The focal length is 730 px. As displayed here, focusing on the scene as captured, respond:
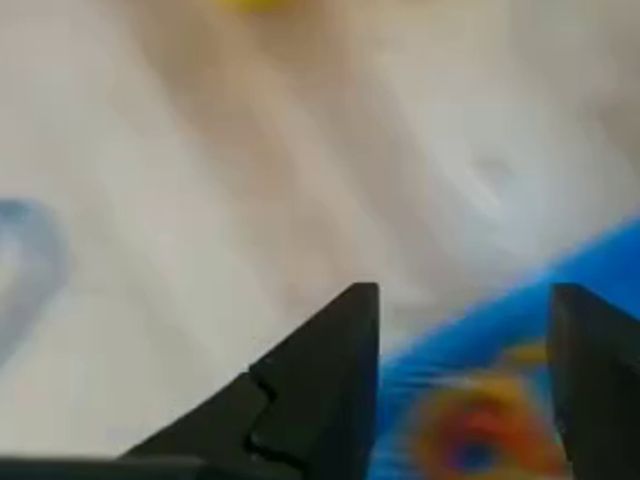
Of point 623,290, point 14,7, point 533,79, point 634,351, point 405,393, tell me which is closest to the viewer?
point 634,351

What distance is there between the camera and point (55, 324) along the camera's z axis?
30.7 centimetres

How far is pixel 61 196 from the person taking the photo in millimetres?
318

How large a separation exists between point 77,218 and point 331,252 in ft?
0.352

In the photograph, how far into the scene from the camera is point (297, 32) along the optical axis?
1.064 ft

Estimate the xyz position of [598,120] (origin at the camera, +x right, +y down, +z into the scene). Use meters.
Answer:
(0.121, -0.052, 0.304)

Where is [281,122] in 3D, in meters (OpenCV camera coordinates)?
(-0.016, -0.051, 0.316)

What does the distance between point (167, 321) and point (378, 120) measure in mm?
121

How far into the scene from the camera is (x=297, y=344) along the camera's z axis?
0.083m

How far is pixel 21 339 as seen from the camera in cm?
30.7

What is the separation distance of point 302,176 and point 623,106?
143mm

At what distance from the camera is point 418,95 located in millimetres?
313

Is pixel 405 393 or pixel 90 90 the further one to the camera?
pixel 90 90

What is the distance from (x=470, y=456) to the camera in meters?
0.258

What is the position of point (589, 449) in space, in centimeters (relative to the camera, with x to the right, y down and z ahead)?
(3.2, 2.5, 8.6)

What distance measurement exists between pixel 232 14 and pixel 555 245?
6.91 inches

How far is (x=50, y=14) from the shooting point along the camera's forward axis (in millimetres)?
337

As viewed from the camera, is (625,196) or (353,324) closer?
(353,324)

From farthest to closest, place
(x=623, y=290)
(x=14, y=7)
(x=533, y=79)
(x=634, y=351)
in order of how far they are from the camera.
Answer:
1. (x=14, y=7)
2. (x=533, y=79)
3. (x=623, y=290)
4. (x=634, y=351)

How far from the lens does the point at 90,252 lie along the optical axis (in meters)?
0.312

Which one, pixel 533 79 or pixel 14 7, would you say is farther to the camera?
pixel 14 7

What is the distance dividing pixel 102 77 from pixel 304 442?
0.296 metres
